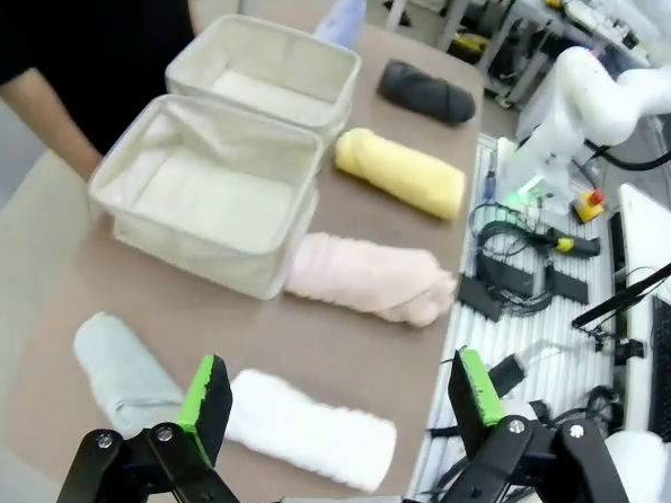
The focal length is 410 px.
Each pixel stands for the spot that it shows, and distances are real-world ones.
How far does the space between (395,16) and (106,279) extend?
86.41 inches

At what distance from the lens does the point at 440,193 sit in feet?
2.17

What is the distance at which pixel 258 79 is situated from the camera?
2.555ft

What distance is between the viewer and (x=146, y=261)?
57.3 centimetres

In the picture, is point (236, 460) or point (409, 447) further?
point (409, 447)

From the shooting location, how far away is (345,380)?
0.56 meters

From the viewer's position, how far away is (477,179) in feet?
3.22

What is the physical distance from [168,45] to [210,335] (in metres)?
0.50

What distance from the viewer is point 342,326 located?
0.59 metres

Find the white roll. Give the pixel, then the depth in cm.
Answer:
[308, 431], 45.4 cm

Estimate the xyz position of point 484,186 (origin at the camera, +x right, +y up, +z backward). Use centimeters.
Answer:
(37.4, 16.3, -97.2)

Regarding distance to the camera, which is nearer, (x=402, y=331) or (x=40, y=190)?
(x=402, y=331)

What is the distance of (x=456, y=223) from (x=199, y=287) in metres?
0.46

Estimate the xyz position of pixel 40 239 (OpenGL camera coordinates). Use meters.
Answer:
(-1.238, 0.051, -1.397)

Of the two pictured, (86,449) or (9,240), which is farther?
(9,240)

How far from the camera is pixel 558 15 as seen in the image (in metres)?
1.70

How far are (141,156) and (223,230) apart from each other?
18.7 cm

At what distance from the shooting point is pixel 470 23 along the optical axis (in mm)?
2394
